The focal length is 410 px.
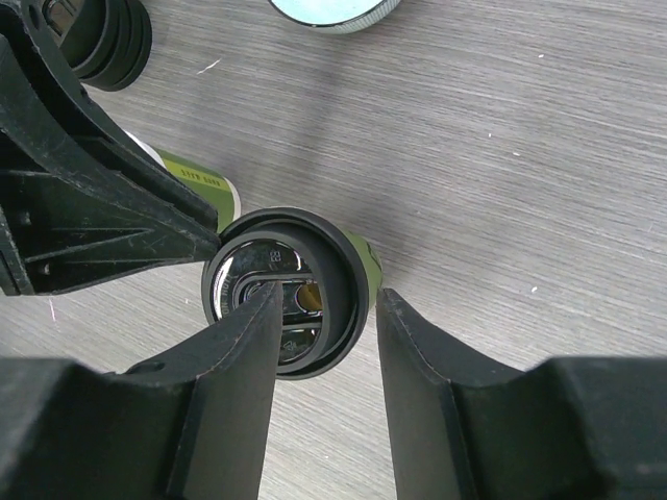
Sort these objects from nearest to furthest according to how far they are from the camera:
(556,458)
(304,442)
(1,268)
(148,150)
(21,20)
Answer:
(556,458) < (21,20) < (1,268) < (148,150) < (304,442)

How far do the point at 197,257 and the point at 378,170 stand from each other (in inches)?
6.10

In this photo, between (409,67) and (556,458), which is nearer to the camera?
(556,458)

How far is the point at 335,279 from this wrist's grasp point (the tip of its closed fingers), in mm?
39

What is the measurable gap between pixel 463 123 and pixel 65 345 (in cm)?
42.9

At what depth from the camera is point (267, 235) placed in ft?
0.624

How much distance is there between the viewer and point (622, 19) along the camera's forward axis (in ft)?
0.816

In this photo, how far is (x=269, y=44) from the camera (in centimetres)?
32.6

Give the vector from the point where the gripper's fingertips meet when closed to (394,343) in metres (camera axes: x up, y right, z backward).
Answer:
(-0.006, 0.018, 0.045)

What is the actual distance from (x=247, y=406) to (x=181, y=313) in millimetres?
294

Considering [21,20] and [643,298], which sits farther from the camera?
[643,298]

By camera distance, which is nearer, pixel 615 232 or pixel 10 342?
pixel 615 232

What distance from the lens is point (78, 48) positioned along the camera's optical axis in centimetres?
33.0

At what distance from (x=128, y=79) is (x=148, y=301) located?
20.3 centimetres

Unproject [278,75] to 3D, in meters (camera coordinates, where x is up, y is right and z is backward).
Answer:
(0.139, -0.045, -0.324)

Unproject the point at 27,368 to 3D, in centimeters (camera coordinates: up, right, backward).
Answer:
(-1.0, -2.6, -3.4)

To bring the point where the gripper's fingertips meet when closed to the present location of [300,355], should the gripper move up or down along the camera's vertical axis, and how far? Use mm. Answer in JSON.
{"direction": "down", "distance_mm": 32}

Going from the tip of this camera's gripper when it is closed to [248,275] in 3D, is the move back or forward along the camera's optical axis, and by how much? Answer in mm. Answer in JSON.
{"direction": "forward", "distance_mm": 47}

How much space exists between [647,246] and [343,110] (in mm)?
221

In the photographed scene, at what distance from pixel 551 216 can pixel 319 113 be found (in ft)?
0.597

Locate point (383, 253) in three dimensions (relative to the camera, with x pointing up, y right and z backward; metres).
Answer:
(-0.003, 0.035, -0.303)

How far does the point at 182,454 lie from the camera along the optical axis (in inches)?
2.37

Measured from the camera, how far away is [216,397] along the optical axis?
0.070m

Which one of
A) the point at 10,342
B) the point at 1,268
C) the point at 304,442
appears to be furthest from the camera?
the point at 10,342

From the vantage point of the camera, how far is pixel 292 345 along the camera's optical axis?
0.194 m

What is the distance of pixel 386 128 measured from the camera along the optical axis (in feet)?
0.979

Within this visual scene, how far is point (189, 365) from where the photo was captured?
7.6 centimetres
